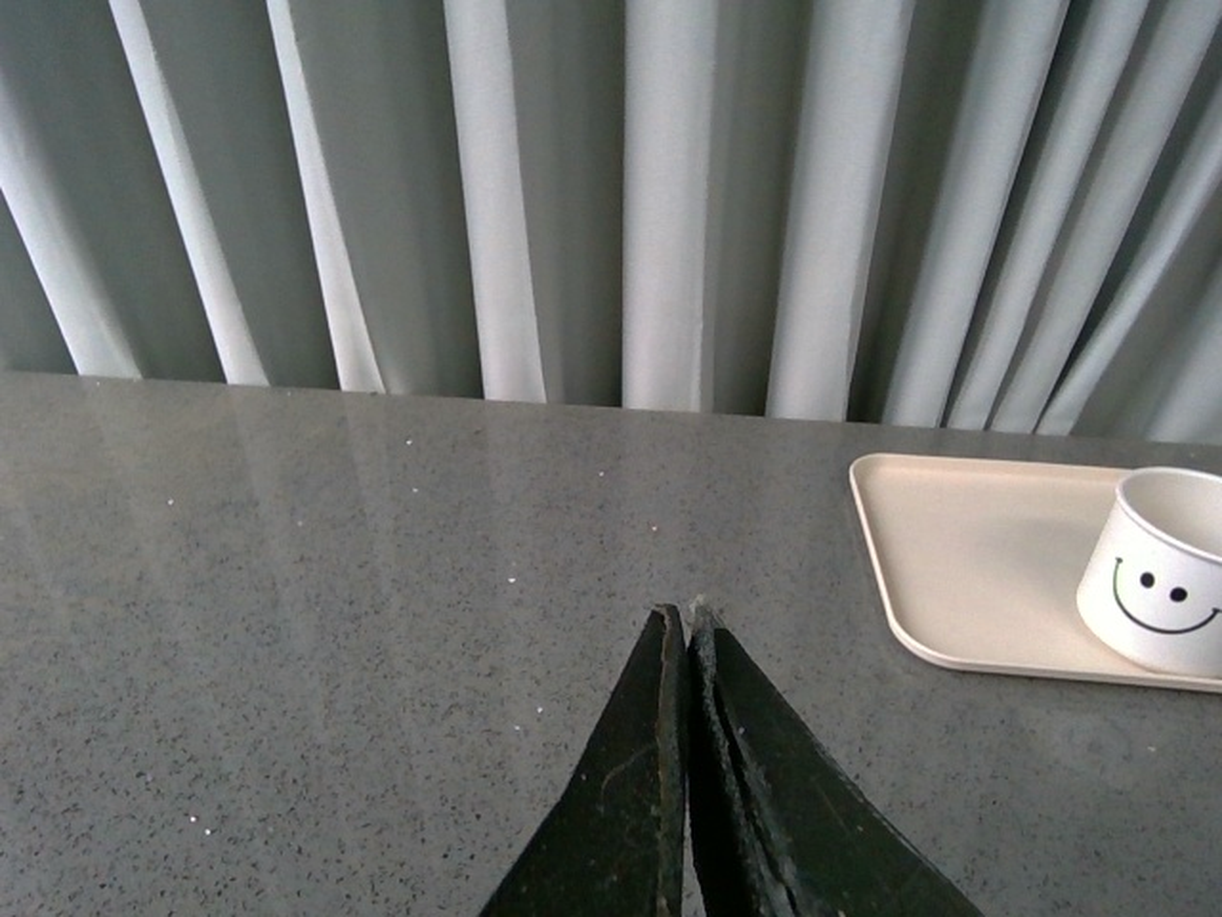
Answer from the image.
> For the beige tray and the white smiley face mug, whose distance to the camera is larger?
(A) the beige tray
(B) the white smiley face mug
A
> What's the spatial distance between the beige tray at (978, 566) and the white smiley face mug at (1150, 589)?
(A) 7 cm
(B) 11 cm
B
